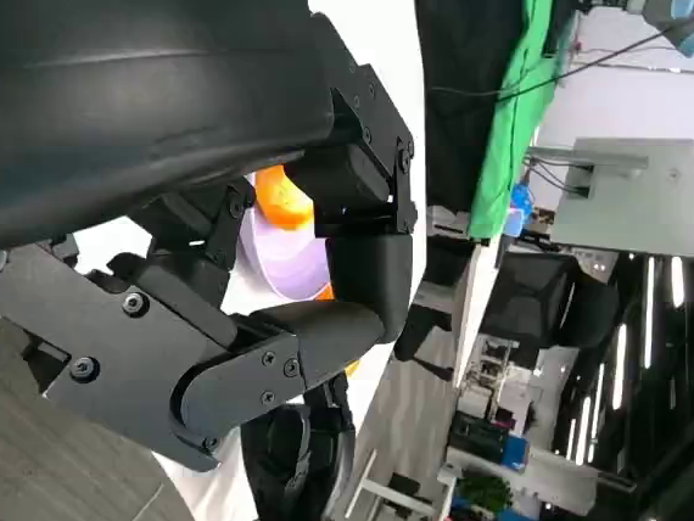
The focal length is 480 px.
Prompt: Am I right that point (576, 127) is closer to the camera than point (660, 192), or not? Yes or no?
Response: no

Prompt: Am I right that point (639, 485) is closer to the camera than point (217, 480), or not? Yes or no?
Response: no

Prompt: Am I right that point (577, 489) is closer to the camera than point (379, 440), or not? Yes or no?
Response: no

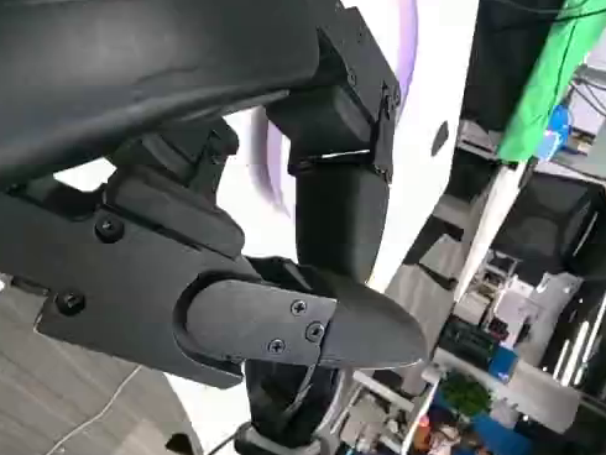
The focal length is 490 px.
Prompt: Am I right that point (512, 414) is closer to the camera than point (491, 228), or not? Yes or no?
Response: no

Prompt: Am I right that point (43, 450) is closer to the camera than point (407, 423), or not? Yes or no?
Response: yes

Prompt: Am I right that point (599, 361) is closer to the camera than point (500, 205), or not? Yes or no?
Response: no

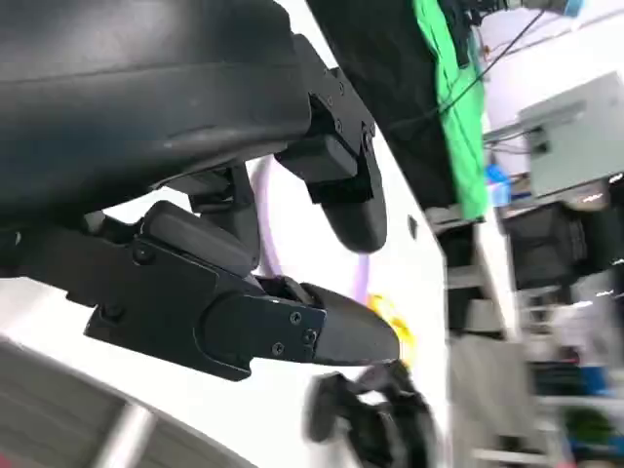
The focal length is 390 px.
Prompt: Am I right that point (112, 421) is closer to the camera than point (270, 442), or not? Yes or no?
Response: no

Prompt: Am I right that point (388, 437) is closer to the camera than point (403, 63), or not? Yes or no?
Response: yes

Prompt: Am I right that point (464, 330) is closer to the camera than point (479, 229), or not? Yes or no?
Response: no

